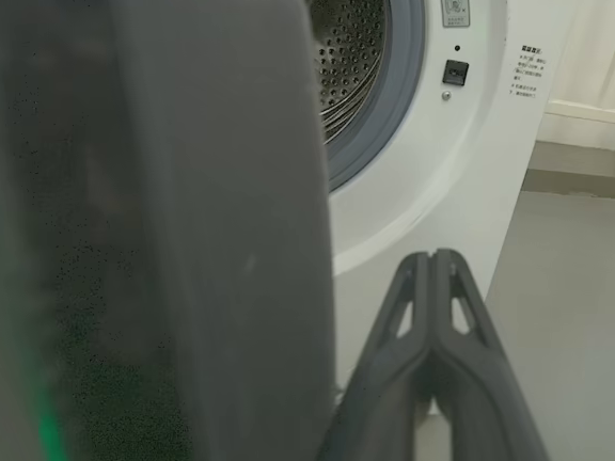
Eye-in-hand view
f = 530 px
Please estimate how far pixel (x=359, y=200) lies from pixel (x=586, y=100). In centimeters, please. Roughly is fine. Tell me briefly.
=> The distance of pixel (x=359, y=200) from pixel (x=586, y=100) is about 114 cm.
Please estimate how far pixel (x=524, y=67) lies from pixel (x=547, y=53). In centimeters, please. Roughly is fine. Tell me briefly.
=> The distance of pixel (x=524, y=67) from pixel (x=547, y=53) is about 2 cm.
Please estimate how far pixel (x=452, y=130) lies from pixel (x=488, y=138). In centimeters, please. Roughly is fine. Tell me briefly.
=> The distance of pixel (x=452, y=130) from pixel (x=488, y=138) is about 3 cm.
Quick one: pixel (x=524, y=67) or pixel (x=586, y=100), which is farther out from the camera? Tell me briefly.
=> Between pixel (x=524, y=67) and pixel (x=586, y=100), the one that lies farther from the camera is pixel (x=586, y=100).
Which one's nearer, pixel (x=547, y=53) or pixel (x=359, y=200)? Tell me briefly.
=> The nearer to the camera, of pixel (x=547, y=53) and pixel (x=359, y=200), is pixel (x=547, y=53).
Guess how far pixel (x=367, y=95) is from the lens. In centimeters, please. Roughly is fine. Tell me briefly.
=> Pixel (x=367, y=95) lies at roughly 47 cm from the camera.
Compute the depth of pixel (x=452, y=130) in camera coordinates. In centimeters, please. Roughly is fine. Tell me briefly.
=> Looking through the camera, pixel (x=452, y=130) is about 47 cm away.
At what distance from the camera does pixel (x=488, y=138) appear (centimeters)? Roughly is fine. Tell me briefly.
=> Pixel (x=488, y=138) is at a depth of 46 cm.
